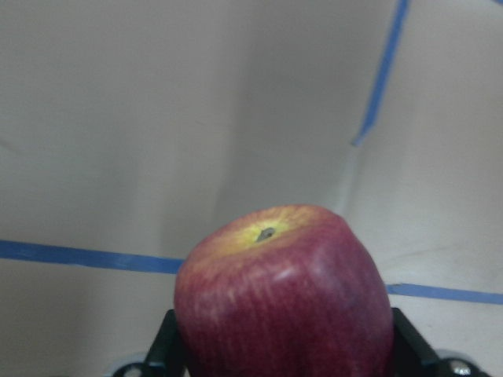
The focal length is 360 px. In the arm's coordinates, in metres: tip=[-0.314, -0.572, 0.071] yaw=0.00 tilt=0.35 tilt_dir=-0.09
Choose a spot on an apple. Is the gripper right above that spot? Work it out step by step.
Apple: pixel (281, 296)
Going straight down, the gripper lands at: (231, 263)
Gap right in the picture ≈ -0.016 m (measured parallel to the ground, though from here the point appears right of the landing spot)
Gap up in the picture ≈ 0.031 m (measured parallel to the ground, though from here the point appears below the landing spot)
Picture right, in the arm's axes = (cos(yaw), sin(yaw)) = (cos(0.00), sin(0.00)) = (1.000, 0.000)
Picture up, in the arm's axes = (-sin(yaw), cos(yaw)) = (0.000, 1.000)
Move = gap right * picture right + gap up * picture up = -0.016 * (1.000, 0.000) + 0.031 * (0.000, 1.000) = (-0.016, 0.031) m
Goal = tip + move = (-0.314, -0.572) + (-0.016, 0.031) = (-0.330, -0.541) m
Distance to move = sqrt((-0.016)^2 + 0.031^2) = 0.035 m
Lined up (within 0.02 m)? 0.035 >= 0.02, so no
